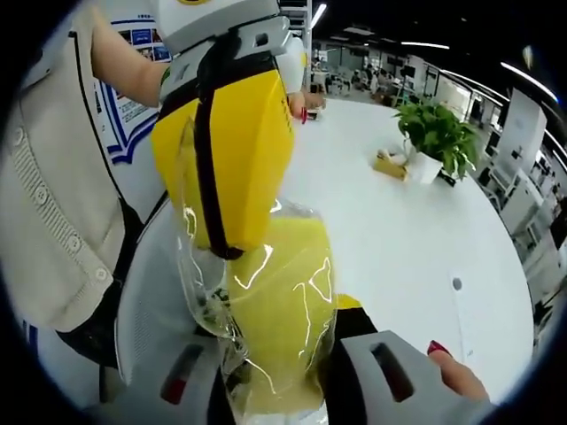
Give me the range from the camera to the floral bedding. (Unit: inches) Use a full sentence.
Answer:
The camera can't see the floral bedding from here.
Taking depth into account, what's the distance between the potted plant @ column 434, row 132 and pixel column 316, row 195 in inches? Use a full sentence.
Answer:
The estimated distance from pixel column 316, row 195 to the potted plant @ column 434, row 132 is 17.7 inches.
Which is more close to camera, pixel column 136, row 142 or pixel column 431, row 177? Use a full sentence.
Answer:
Of pixel column 431, row 177 and pixel column 136, row 142, the one nearer the lens is pixel column 431, row 177.
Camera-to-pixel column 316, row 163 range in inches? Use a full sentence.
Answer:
Judging by eye, pixel column 316, row 163 is 26.5 inches from the camera.
